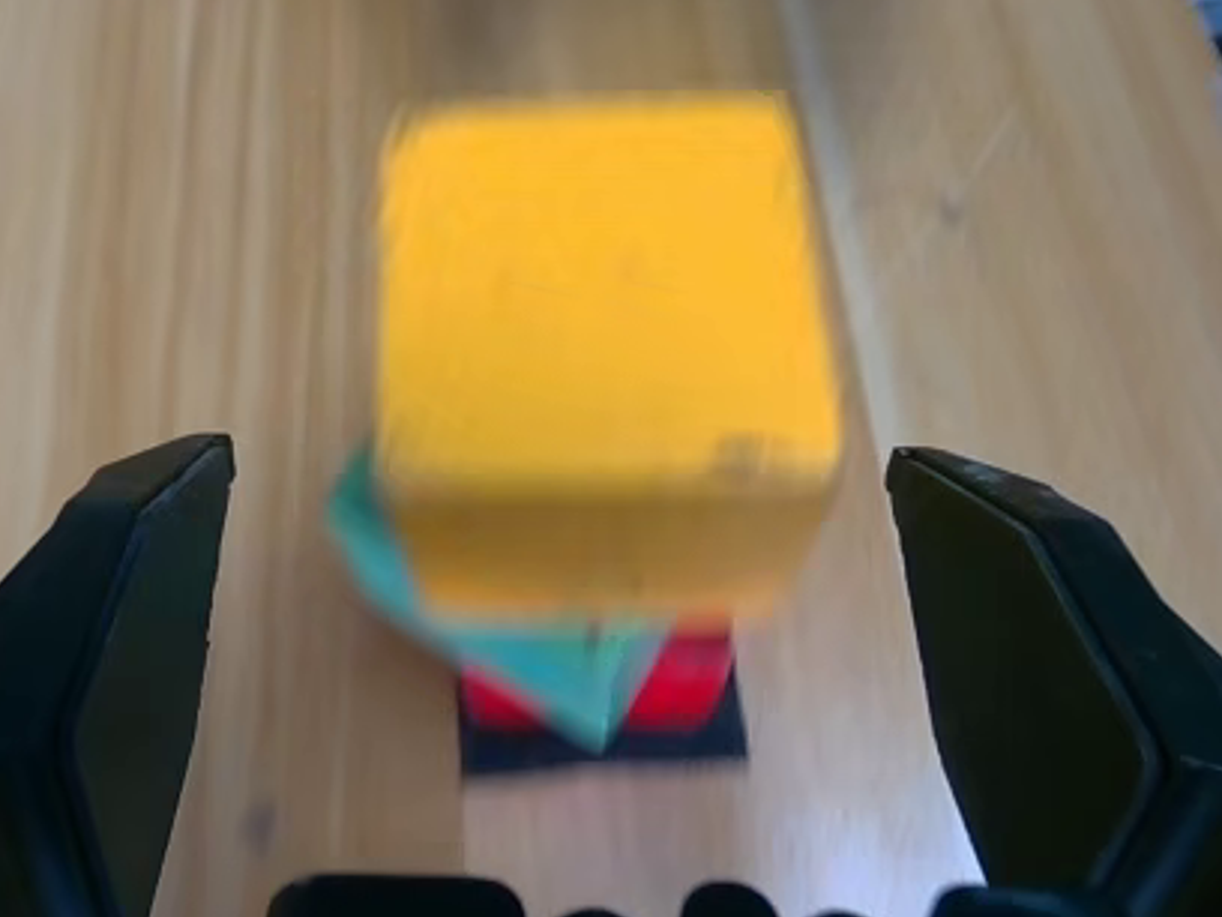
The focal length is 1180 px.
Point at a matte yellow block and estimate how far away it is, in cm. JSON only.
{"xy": [609, 379], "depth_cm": 9.8}
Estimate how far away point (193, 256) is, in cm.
25.9
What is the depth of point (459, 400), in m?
0.10
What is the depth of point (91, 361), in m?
0.25
